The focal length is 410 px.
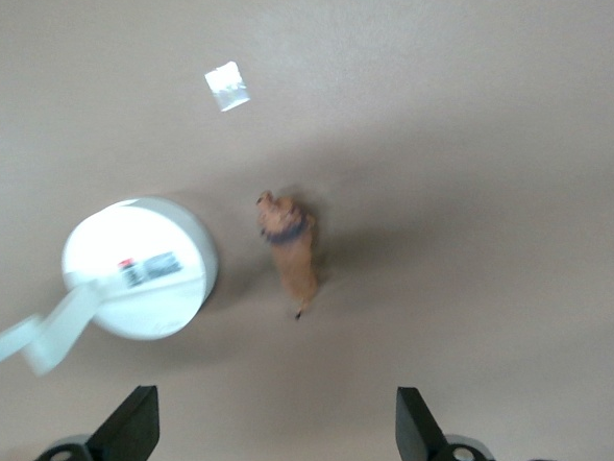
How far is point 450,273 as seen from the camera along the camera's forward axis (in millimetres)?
352

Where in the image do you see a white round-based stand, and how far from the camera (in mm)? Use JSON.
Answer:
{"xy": [140, 267], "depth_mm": 335}

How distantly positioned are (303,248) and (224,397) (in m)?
0.20

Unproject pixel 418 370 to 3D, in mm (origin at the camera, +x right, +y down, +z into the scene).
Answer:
(107, 135, 383)

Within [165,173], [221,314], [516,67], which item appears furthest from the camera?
[221,314]

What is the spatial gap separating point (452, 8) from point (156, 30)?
21.8 centimetres

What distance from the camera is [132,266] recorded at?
334 millimetres

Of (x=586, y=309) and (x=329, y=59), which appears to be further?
(x=586, y=309)

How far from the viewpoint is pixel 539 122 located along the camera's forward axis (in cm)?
31.1

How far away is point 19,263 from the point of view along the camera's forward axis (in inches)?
14.72

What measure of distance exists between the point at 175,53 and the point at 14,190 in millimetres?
191

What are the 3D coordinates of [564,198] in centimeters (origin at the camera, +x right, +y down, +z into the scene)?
(20.8, -2.6, 32.7)

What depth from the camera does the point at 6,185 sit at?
0.35 m

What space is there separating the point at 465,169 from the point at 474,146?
0.02m

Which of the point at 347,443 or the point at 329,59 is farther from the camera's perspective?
the point at 347,443

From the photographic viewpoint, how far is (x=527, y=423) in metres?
0.39

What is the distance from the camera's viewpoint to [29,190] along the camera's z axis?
1.153 ft

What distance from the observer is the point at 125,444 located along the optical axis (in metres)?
0.12
